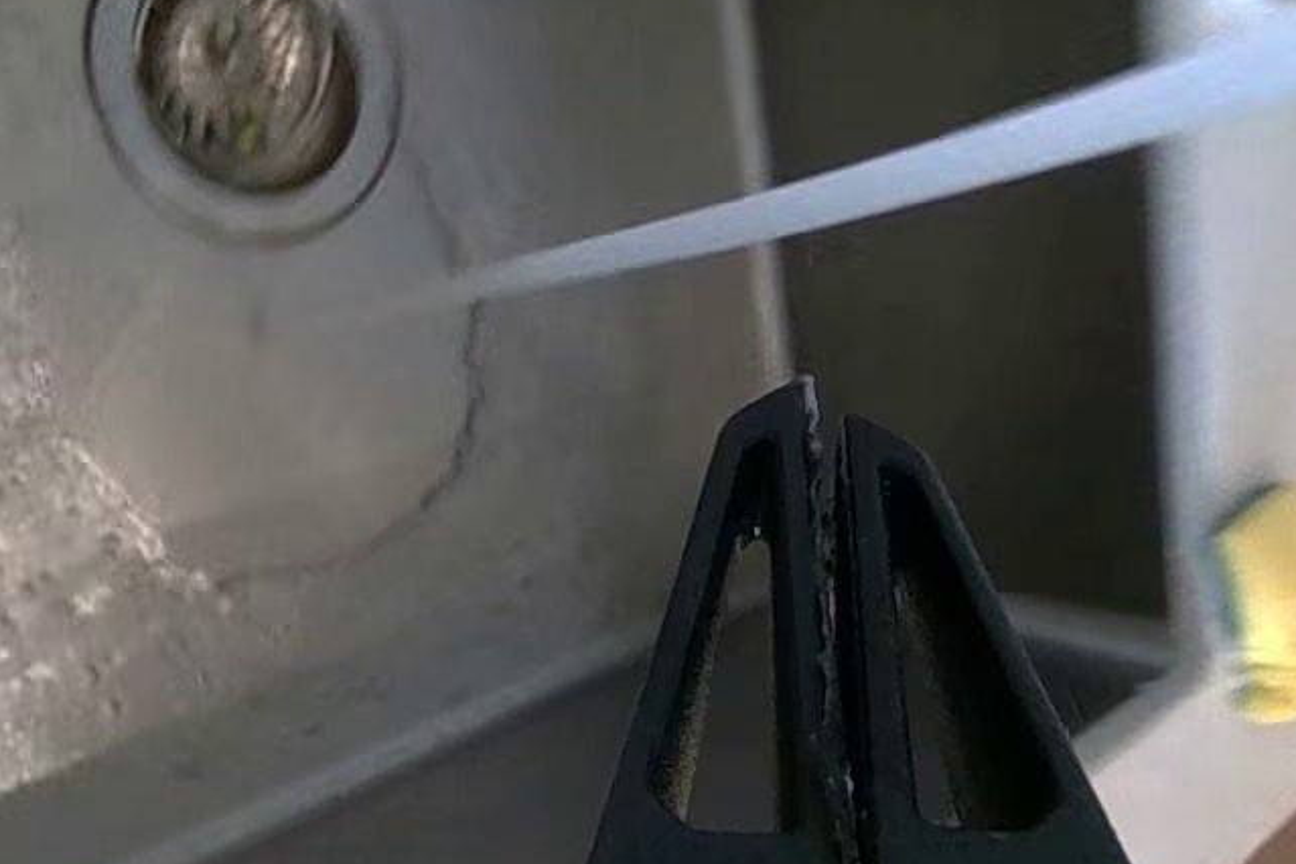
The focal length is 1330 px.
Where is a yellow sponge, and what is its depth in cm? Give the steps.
Location: (1270, 536)
Opposite edges: (1266, 488), (1279, 721)
Span in the image = √((1279 - 1266)² + (721 - 488)²) = 233 px
Actual span ≈ 9.8 cm
Distance = focal length × actual span / span in the image = 1330 × 9.8 / 233 = 55.9 cm
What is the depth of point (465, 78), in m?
0.543
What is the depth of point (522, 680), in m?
0.594
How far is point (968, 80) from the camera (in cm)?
54.6
